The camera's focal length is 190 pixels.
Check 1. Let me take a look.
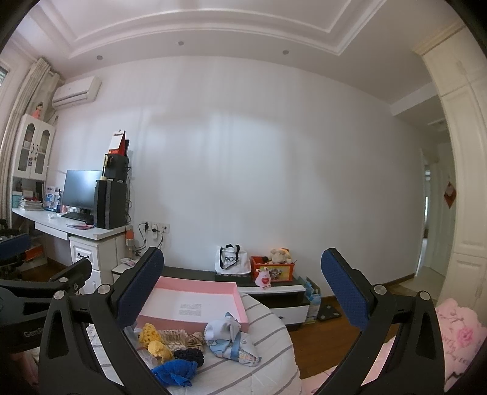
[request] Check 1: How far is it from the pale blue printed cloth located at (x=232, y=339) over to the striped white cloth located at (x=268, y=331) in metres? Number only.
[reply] 0.13
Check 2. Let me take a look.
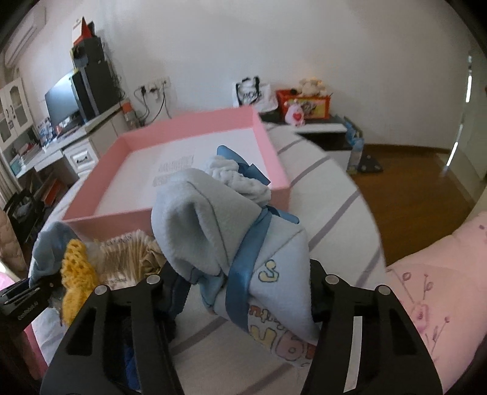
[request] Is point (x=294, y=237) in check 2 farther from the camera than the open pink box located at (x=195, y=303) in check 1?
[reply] No
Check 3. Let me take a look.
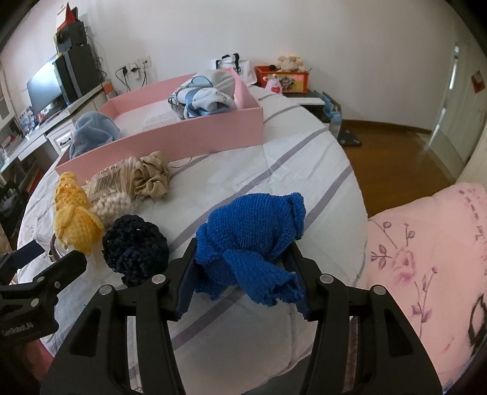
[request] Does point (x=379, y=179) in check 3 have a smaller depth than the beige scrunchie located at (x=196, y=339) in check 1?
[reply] No
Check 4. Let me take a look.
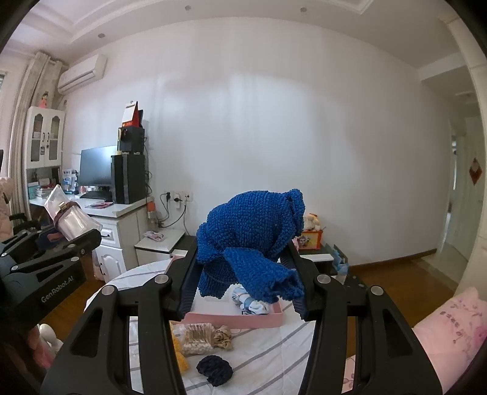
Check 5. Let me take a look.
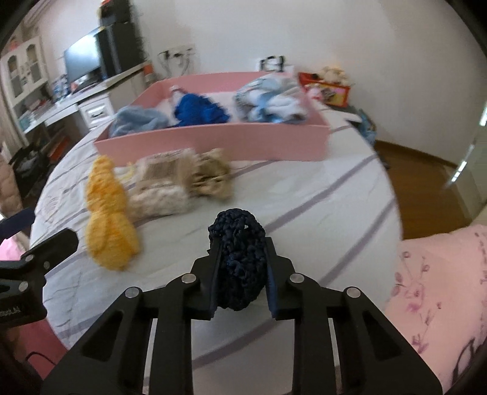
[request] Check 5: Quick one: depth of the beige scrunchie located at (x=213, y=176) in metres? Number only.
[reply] 0.16
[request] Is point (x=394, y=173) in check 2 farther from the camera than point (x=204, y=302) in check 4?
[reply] Yes
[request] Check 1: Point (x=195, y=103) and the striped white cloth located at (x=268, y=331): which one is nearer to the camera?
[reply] striped white cloth located at (x=268, y=331)
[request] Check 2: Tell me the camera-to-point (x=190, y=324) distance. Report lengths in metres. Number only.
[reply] 0.12
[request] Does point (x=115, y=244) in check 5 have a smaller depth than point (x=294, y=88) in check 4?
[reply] Yes
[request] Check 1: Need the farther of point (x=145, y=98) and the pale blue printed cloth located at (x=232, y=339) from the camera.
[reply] point (x=145, y=98)
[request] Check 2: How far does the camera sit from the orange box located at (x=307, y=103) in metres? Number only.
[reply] 1.00
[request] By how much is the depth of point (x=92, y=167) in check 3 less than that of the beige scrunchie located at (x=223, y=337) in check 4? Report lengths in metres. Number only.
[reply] 0.10
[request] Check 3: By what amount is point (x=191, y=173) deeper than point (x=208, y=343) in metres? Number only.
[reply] 0.09
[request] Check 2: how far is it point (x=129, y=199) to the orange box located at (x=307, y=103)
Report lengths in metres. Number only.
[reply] 1.11
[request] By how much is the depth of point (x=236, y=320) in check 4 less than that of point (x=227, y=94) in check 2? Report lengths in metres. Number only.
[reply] 0.83
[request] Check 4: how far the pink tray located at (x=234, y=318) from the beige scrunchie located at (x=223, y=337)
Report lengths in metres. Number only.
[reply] 0.05
